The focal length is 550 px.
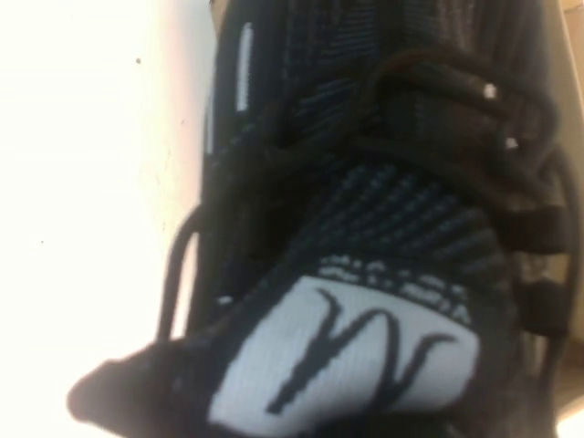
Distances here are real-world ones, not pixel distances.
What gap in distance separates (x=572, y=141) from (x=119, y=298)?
0.33 m

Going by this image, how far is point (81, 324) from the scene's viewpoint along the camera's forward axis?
322mm

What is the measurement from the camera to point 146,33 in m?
0.37

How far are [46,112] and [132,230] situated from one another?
0.09 meters

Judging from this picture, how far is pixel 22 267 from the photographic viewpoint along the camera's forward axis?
12.20 inches

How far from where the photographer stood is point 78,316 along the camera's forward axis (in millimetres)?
321

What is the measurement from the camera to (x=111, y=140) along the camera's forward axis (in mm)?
346

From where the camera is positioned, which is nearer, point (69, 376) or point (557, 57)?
point (69, 376)

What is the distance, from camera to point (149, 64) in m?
0.37

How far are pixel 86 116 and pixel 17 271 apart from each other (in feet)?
0.33

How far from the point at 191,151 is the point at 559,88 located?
0.27 m

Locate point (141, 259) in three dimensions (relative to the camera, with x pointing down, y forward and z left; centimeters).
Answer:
(2.2, 34.5, 8.9)

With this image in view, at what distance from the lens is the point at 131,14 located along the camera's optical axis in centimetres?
36.5

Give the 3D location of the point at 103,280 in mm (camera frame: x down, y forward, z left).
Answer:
(33, 331, 108)

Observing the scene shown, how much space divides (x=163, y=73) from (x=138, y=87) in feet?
0.07

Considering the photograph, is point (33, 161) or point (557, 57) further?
point (557, 57)

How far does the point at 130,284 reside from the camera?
0.34 m

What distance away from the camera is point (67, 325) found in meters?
0.32

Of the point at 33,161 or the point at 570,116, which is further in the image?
the point at 570,116

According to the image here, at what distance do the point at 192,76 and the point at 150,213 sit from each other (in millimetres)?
102

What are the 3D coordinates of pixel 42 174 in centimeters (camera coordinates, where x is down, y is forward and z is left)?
(-2.9, 32.2, 14.0)
